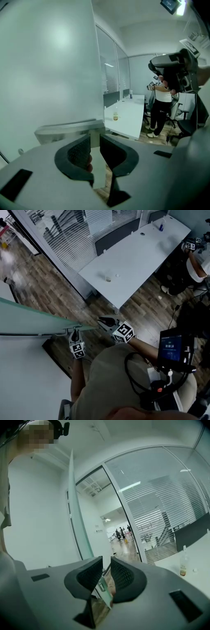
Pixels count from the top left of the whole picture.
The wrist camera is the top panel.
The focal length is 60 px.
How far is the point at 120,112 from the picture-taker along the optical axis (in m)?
0.85

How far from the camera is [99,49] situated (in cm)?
80.0

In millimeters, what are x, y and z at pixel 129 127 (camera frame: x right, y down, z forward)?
(231, 204, 546)

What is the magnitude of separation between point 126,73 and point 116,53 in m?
0.84

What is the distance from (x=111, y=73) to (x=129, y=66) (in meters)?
1.61

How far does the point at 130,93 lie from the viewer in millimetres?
1630

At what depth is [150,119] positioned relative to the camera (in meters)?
1.86

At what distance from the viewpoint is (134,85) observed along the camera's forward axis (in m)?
2.29

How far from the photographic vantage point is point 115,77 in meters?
1.28

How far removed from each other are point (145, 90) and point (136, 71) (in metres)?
0.79

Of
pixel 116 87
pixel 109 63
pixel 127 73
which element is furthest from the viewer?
pixel 127 73

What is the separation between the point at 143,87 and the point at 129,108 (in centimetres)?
169.0

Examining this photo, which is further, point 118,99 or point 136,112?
point 118,99

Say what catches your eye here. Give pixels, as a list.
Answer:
- metal door fitting (68, 130)

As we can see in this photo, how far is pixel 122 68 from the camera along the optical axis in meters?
1.62

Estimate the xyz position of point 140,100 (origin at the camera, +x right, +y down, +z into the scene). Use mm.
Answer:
(840, -90, 1395)

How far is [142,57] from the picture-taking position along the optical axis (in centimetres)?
182.6

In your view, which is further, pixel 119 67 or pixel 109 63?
pixel 119 67
